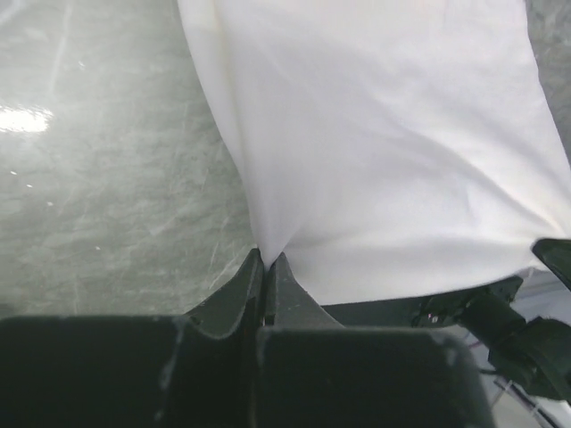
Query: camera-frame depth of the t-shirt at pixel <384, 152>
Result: It's about 0.238 m away.
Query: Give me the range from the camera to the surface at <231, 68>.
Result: That's 0.212 m.
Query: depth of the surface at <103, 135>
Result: I'd say 0.215 m.
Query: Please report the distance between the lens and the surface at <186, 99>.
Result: It's roughly 0.224 m from the lens.
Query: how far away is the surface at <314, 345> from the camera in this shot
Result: It's 0.033 m away.
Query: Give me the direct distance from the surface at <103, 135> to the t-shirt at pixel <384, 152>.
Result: About 0.182 m apart.
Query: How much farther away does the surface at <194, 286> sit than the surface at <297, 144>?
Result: Looks like 0.068 m.
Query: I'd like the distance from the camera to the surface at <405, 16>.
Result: 0.225 m or so.
